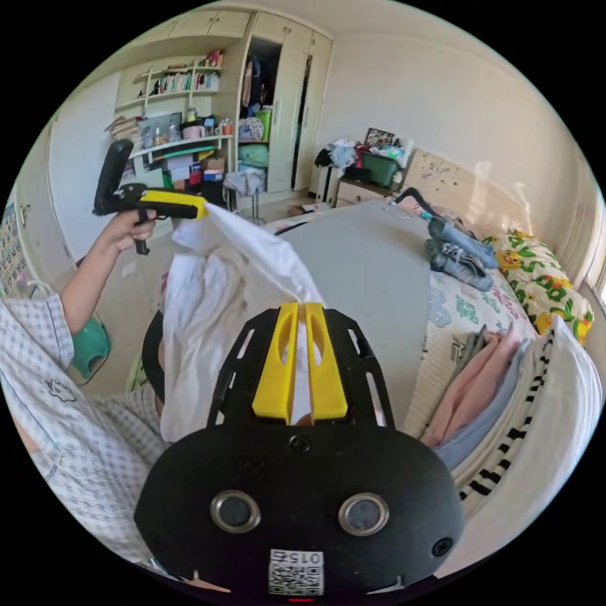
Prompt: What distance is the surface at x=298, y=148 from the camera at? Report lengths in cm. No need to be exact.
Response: 220 centimeters, roughly.

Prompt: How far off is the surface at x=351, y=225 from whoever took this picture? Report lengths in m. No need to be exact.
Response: Around 0.78 meters.

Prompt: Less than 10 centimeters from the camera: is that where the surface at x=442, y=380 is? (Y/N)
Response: N

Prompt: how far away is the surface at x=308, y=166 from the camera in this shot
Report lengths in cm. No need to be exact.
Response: 259 centimeters or so.

